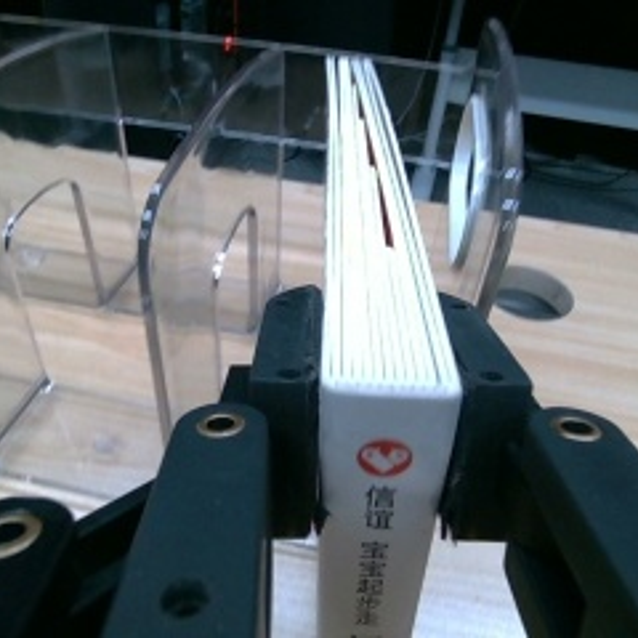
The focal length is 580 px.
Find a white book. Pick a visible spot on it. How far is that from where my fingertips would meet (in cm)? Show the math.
Where the fingertips would meet: pixel (363, 352), depth ~ 11.2 cm
White book: pixel (392, 392), depth ~ 7.3 cm
Forward = object depth - fingertip depth = 7.3 - 11.2 = -3.9 cm
Right of the fingertips ~ 0.0 cm
Down from the fingertips ~ 0.3 cm
Distance = sqrt(forward**2 + right**2 + down**2) = sqrt((-3.9)**2 + 0.0**2 + 0.3**2) = 3.9 cm
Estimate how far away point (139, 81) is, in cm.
25.3
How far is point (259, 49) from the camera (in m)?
0.232
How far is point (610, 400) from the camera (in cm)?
26.3
